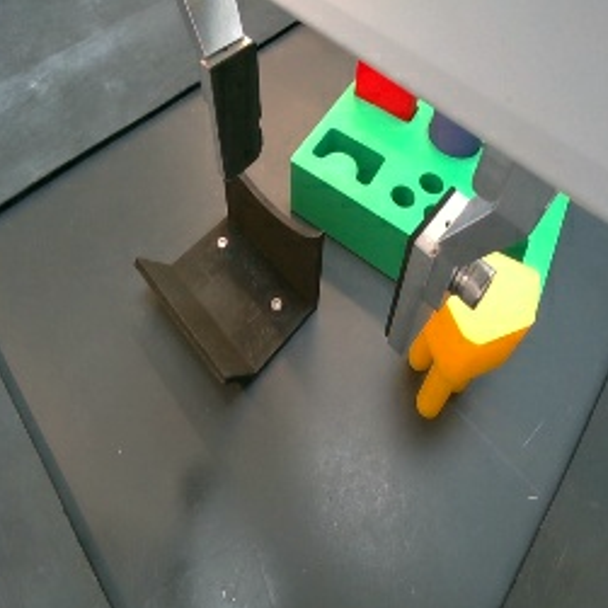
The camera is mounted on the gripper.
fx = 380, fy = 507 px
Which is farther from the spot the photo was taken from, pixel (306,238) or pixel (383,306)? Pixel (383,306).
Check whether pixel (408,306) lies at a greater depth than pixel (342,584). No.
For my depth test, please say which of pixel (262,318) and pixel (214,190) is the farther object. Pixel (214,190).
